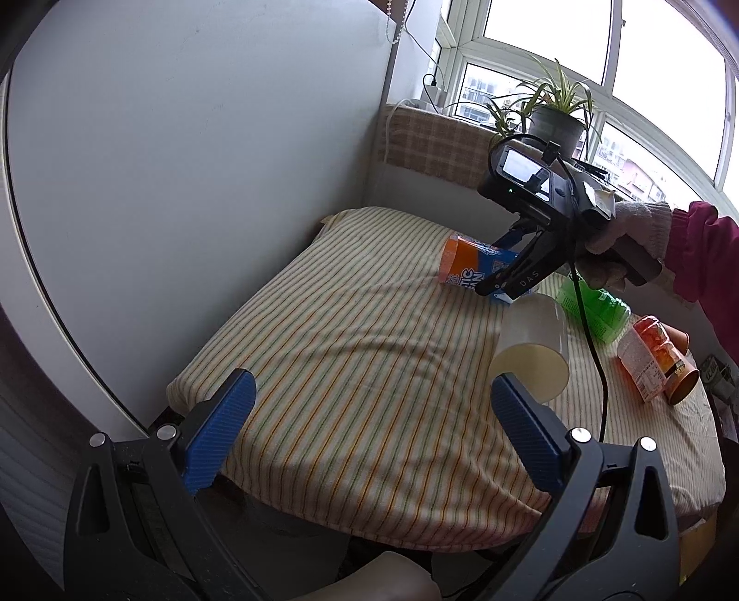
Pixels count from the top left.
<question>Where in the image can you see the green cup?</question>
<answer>(596, 310)</answer>
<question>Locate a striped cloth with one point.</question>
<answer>(351, 324)</answer>
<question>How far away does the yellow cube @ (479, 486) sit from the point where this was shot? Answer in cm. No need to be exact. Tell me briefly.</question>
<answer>I'd need a view that shows the yellow cube, and this one doesn't.</answer>
